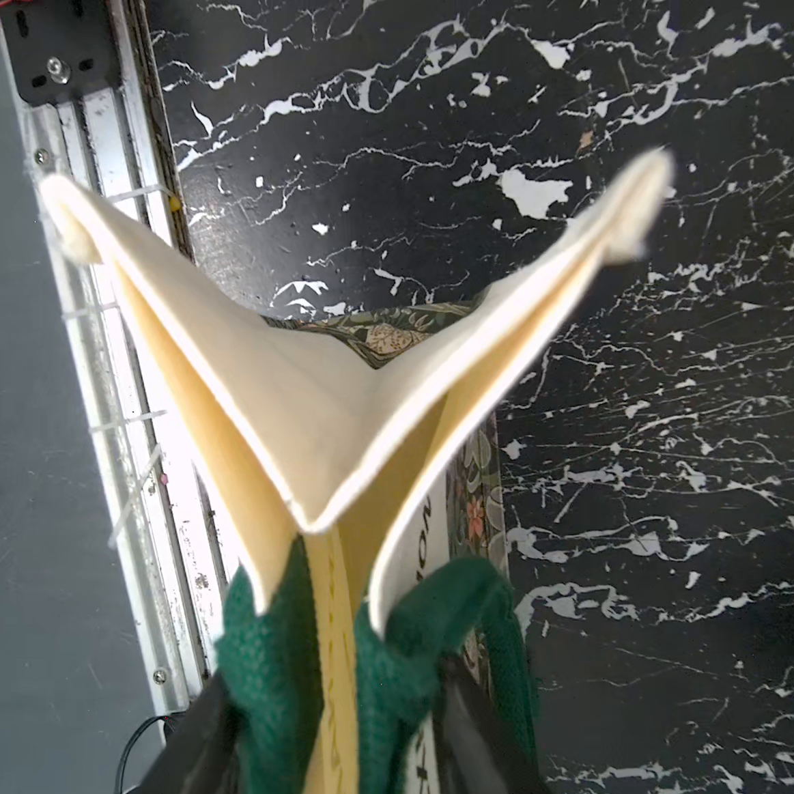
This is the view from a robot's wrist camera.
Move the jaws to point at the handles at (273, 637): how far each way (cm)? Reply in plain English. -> Adjust 1.1 cm to the left and 2.6 cm up.
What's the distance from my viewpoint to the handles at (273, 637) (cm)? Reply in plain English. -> 7.3 cm.
